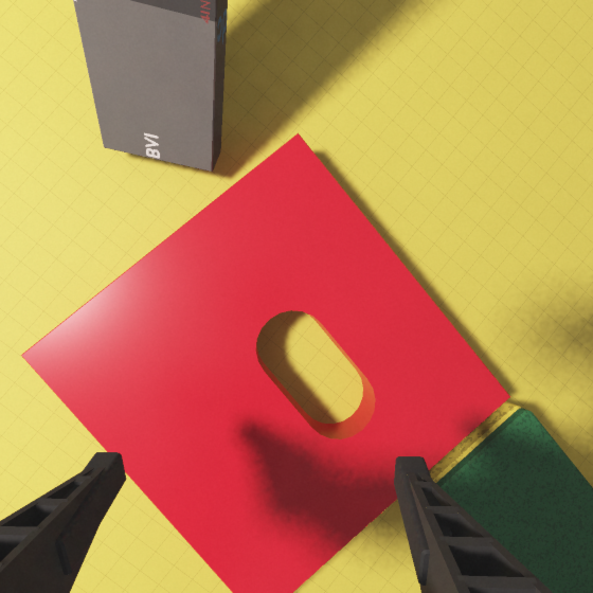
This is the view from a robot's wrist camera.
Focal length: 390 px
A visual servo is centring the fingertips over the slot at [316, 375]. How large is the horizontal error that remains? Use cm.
3
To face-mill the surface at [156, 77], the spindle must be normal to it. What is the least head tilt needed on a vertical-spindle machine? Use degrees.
51
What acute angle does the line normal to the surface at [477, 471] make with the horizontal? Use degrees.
90
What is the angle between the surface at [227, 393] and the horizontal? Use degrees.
0
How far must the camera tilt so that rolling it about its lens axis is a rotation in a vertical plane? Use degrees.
85
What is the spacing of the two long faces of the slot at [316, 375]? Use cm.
3
